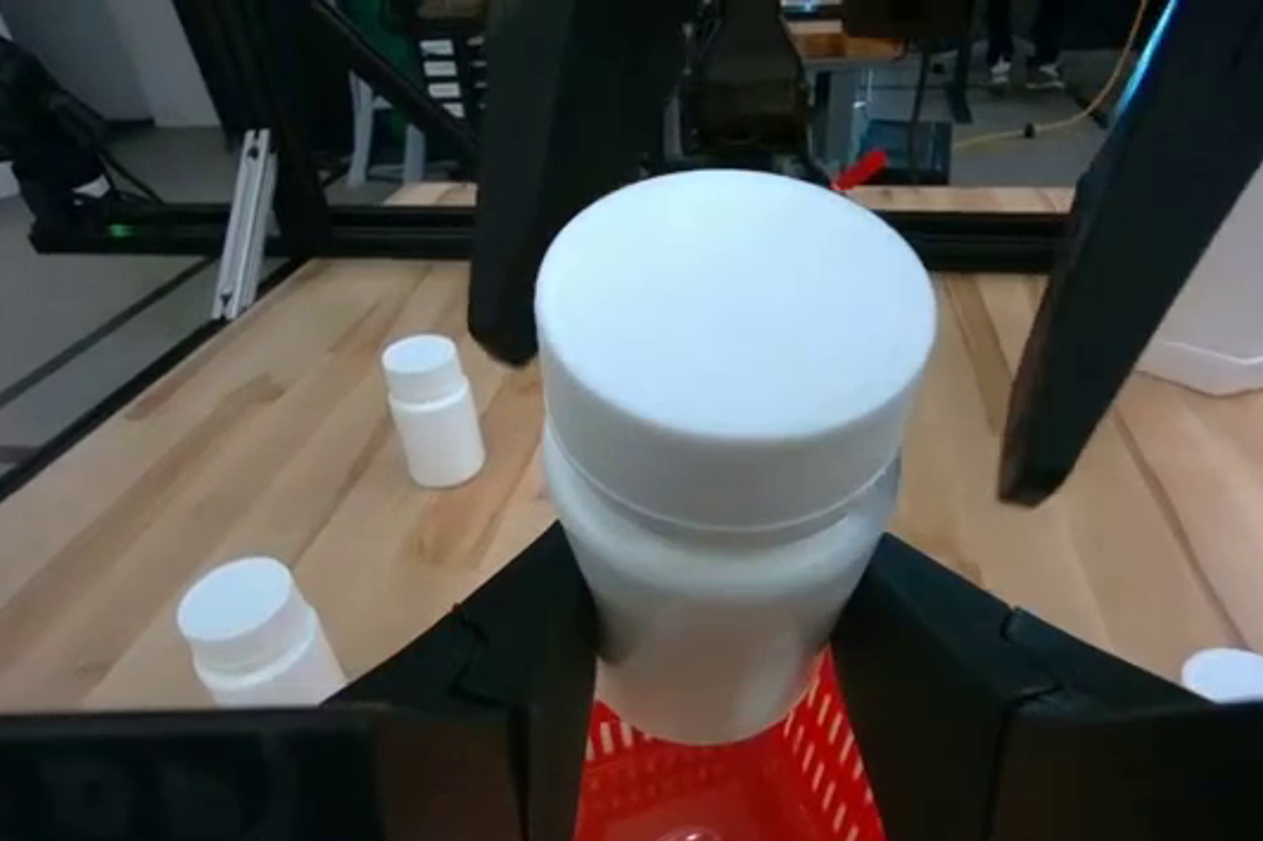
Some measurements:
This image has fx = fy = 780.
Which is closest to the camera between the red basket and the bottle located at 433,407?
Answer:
The red basket.
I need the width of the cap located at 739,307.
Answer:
3.1 centimetres.
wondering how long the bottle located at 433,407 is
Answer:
7.7 centimetres.
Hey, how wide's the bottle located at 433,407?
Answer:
4.0 centimetres.
